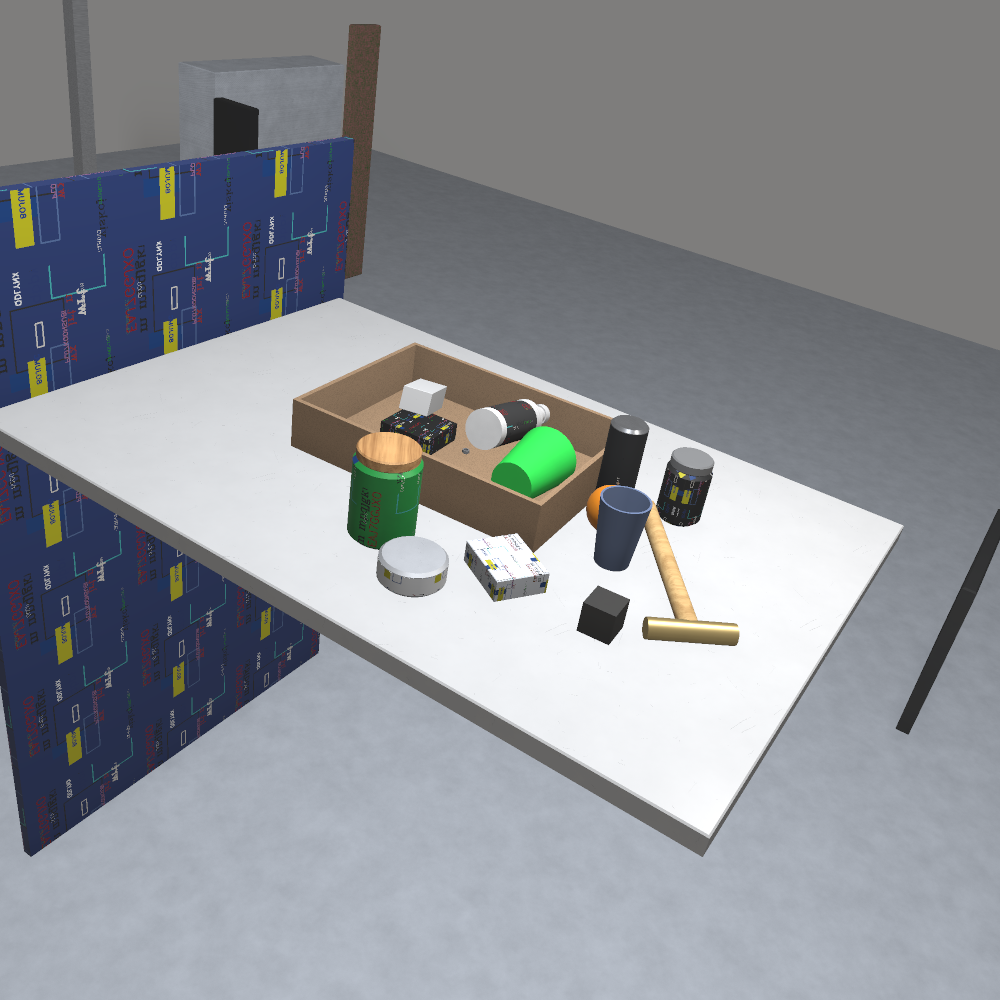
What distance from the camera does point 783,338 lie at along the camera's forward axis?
15.815 ft

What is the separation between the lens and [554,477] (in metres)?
1.383

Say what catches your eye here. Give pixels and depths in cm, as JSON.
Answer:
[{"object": "box", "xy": [506, 567], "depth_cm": 121.9}]

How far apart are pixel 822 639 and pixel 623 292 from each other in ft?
13.125

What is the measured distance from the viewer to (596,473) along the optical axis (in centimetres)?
141.5

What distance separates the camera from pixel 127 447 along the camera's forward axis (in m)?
1.384

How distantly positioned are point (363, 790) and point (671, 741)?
1203mm

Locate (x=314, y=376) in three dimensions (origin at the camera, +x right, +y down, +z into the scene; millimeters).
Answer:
(-303, -202, 1656)

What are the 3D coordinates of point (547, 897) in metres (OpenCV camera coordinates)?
(0.091, 0.764, 1.945)

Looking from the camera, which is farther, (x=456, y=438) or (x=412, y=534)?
(x=456, y=438)

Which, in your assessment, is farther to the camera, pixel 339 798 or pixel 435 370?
pixel 339 798

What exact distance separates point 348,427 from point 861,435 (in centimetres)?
308.7

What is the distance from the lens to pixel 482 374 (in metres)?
1.595

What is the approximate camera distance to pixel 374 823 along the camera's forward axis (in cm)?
203.4

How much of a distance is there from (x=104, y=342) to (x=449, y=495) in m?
0.612

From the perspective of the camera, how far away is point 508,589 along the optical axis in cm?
120.7

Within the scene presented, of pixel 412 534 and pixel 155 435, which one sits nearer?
pixel 412 534

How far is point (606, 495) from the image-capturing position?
1.291 m
